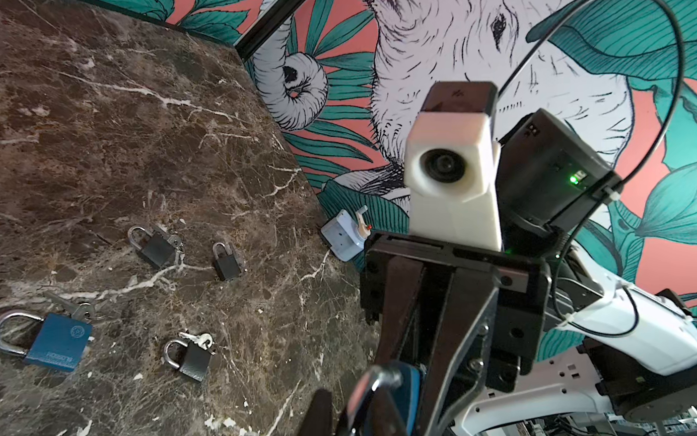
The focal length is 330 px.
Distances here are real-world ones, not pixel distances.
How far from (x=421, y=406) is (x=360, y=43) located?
74.0 centimetres

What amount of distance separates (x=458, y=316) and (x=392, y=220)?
646mm

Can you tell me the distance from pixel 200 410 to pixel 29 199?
0.254 m

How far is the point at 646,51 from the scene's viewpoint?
565 mm

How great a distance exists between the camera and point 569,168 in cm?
21.2

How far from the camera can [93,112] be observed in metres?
0.402

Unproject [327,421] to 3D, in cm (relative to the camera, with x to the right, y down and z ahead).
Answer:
(-0.5, 4.4, 7.9)

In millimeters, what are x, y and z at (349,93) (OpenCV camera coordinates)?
(1, -268, 767)

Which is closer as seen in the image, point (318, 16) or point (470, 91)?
point (470, 91)

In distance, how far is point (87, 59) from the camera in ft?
1.399

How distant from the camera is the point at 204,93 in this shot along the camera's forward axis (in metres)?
0.597

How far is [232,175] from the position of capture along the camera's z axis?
56.0 centimetres

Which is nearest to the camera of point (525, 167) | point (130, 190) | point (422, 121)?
point (422, 121)

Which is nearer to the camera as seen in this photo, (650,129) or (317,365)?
(317,365)

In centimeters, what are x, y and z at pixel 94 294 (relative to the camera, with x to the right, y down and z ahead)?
(-24.4, 6.8, 32.1)

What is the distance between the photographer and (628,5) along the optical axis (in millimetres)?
560

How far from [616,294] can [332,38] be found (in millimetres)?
689

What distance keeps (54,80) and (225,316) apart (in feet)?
1.061

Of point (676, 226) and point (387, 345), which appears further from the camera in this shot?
point (676, 226)

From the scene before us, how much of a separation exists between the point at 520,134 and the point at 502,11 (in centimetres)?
52.6

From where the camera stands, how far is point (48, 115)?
357 mm

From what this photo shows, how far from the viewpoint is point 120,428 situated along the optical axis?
293mm

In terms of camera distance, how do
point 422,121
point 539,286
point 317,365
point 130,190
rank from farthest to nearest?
point 317,365 → point 130,190 → point 539,286 → point 422,121
